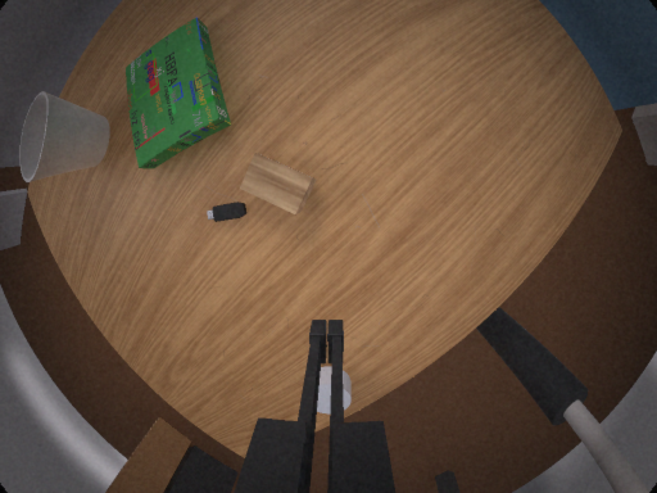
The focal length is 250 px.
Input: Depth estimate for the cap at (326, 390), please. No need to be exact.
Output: From the viewpoint of this photo, the cap at (326, 390) is 207 millimeters away.
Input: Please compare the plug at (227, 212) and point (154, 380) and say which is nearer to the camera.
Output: Checking the plug at (227, 212) against point (154, 380), the one with less depth is the plug at (227, 212).
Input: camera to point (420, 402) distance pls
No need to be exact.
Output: Along the camera's viewing axis, point (420, 402) is 1126 millimeters out.
